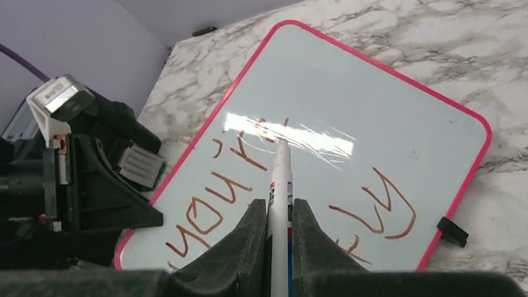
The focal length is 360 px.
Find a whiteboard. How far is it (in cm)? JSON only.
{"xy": [386, 151], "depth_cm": 37.8}
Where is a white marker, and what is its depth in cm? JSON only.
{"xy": [282, 193], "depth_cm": 14.5}
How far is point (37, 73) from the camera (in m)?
0.730
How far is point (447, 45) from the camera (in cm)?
51.3
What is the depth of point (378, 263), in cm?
34.9
